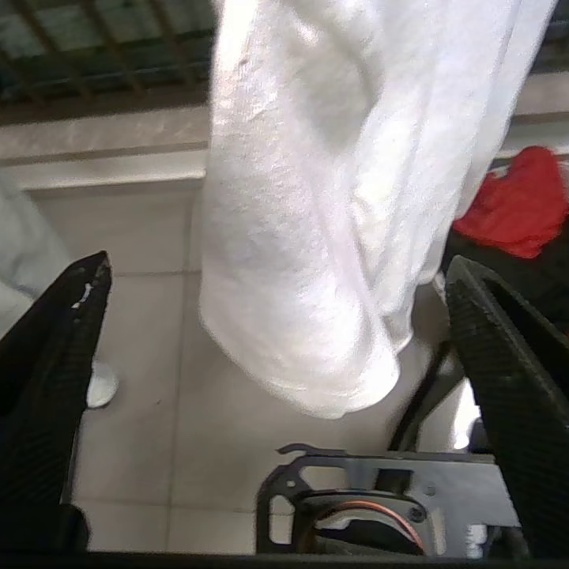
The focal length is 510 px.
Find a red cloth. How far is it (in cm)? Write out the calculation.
Location: (517, 205)
Endpoints: (493, 247), (556, 156)
Apparent size = √((556 − 493)² + (247 − 156)²) = 111 px
Real size ≈ 18.4 cm
Depth = focal length × real size / apparent size = 510 × 18.4 / 111 = 84.5 cm
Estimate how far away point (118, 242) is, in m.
1.43
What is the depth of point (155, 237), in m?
1.40
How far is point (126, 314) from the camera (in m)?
1.36
